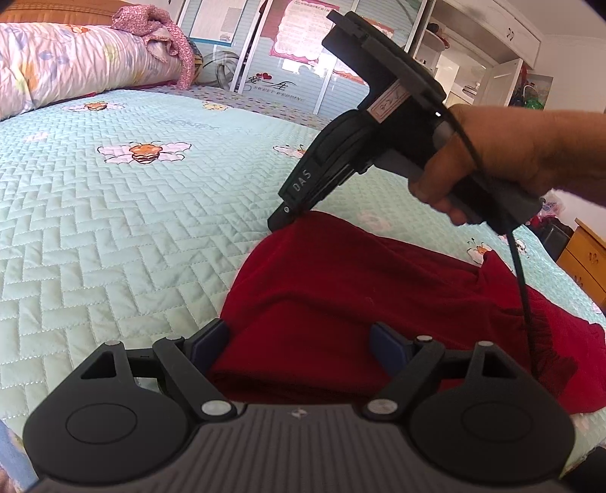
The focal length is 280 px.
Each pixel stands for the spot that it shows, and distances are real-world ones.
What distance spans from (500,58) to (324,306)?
3462 millimetres

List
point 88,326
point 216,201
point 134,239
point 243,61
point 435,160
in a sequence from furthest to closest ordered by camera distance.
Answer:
point 243,61 > point 216,201 > point 134,239 > point 435,160 > point 88,326

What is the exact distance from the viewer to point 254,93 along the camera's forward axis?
2051 mm

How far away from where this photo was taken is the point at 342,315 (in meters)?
0.14

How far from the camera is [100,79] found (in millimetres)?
572

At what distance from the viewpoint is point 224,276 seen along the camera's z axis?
180mm

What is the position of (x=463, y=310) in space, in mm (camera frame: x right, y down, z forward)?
(127, 40, 186)

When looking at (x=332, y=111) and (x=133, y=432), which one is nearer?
(x=133, y=432)

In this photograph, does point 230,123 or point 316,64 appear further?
point 316,64

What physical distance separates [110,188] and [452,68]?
390.0 centimetres

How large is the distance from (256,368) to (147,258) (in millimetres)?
111

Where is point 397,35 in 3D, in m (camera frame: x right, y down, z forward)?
(0.846, -1.879, 1.717)

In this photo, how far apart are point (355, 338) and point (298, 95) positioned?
93.55 inches

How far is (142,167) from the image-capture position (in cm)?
28.4

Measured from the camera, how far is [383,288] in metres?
0.18

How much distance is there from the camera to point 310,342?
0.417ft

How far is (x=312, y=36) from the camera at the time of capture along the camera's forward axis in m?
1.77

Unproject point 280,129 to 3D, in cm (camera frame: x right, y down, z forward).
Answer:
(-4.7, -34.0, 69.4)

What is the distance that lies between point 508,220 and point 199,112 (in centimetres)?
71.4

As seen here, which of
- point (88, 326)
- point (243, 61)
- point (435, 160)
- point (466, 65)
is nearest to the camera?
point (88, 326)

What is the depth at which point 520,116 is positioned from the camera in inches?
4.39

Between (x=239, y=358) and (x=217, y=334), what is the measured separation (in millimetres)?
14

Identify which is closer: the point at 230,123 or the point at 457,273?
the point at 457,273
